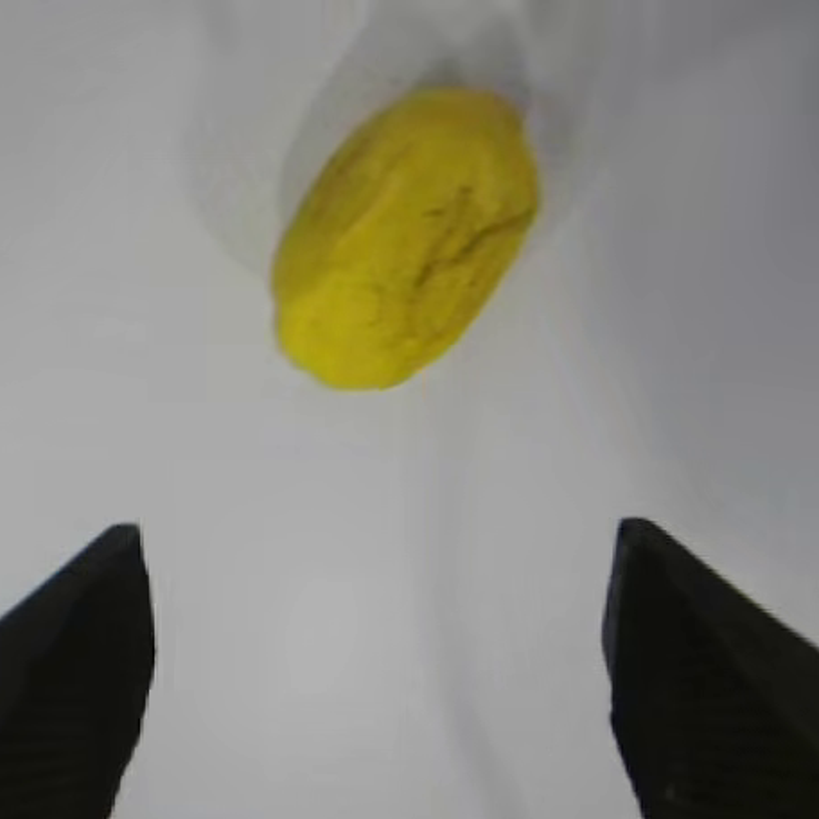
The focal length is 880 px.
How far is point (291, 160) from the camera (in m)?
0.235
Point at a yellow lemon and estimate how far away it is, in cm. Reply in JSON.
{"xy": [405, 234], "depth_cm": 18.7}
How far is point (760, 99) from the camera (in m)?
0.222
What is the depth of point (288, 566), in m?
0.281
